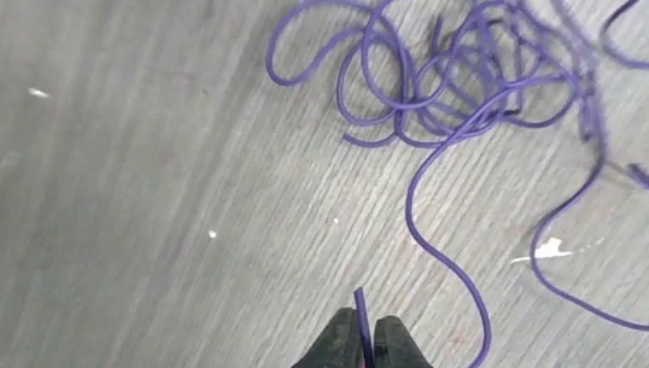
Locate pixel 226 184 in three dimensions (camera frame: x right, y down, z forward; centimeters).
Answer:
(-3.4, 0.0, 22.3)

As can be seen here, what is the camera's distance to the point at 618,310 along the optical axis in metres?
0.240

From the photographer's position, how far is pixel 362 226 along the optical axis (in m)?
0.228

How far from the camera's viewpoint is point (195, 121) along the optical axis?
215 mm

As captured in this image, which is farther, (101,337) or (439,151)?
(101,337)

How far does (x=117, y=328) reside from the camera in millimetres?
244

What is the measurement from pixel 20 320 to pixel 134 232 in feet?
0.201

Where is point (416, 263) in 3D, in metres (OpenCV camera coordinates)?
(0.036, 0.031, 0.233)

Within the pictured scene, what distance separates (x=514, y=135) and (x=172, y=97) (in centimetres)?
11.8

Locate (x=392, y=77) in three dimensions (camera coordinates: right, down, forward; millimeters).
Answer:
(23, -35, 209)

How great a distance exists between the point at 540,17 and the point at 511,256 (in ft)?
0.287

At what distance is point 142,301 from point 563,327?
0.556ft

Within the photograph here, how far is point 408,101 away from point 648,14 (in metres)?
0.084

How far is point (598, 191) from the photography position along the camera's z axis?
222mm

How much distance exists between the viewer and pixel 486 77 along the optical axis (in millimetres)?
208

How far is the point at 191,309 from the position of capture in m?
0.240

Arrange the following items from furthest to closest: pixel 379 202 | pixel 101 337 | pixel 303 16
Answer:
1. pixel 101 337
2. pixel 379 202
3. pixel 303 16

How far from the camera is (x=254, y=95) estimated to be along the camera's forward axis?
212mm

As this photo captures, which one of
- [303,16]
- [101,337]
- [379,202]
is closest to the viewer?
[303,16]

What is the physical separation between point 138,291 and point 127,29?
96 millimetres

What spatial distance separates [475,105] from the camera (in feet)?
0.694

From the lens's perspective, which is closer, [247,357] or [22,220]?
[22,220]

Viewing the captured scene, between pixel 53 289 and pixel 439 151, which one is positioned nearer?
pixel 439 151
